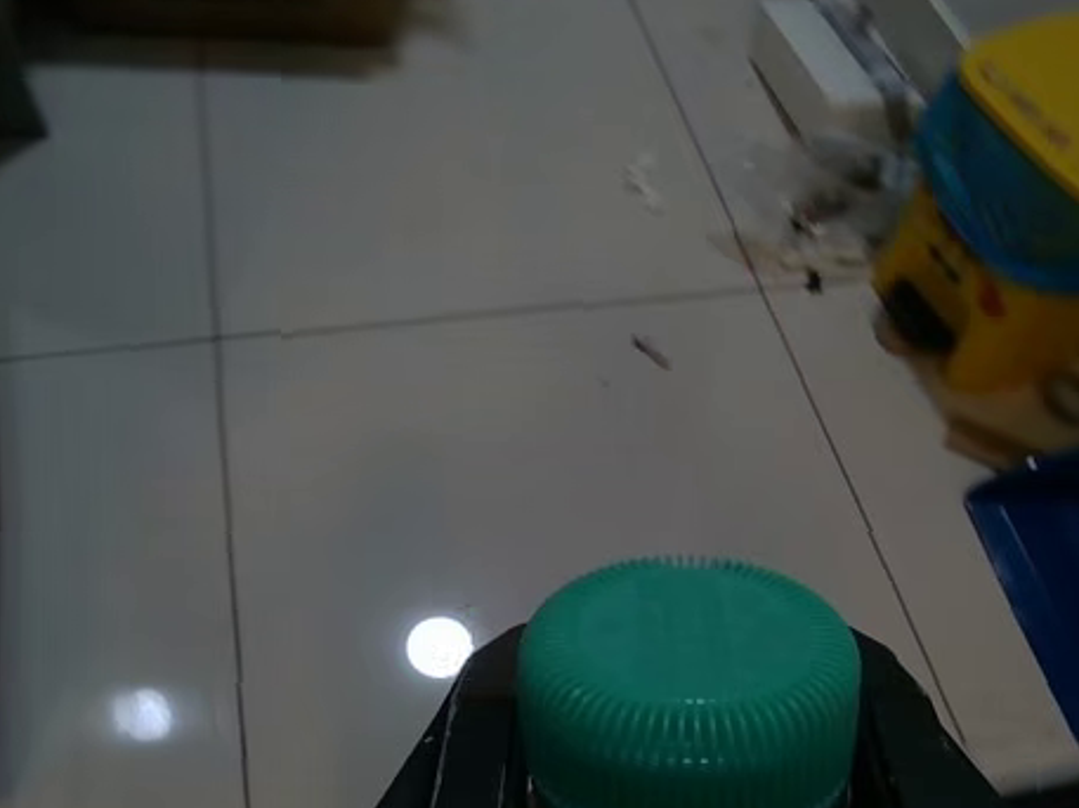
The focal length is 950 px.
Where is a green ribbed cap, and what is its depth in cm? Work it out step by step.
Location: (690, 688)
Opposite edges: (520, 720), (855, 720)
Size in pixels = 855 - 520 = 335 px
True size ≈ 2.4 cm
Distance = focal length × true size / size in pixels = 950 × 2.4 / 335 = 6.8 cm
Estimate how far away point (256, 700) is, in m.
0.672
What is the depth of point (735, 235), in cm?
96.5
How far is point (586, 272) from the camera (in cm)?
91.7
